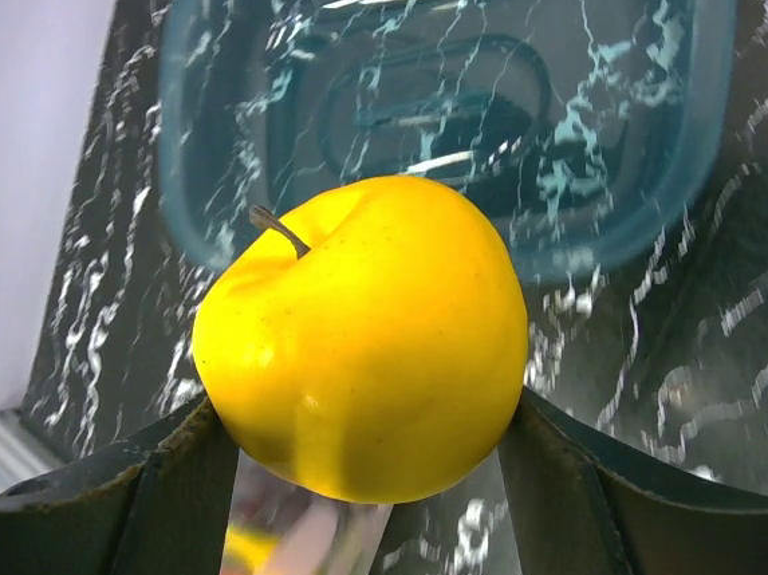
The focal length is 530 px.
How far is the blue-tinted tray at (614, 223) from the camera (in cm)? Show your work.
Physical span ≈ 37.4 cm
Edges: (161, 137), (719, 137)
Span in pixels = 719 - 161 = 558 px
Depth = focal length · physical span / span in pixels = 530 · 37.4 / 558 = 35.5 cm
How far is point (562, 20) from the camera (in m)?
0.339
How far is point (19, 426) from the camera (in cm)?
64.7
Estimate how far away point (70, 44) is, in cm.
56.5
